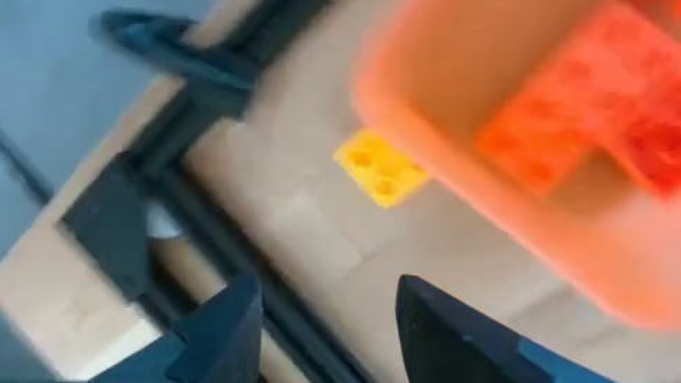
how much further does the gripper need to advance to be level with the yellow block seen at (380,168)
94 millimeters

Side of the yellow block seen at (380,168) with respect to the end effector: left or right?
right

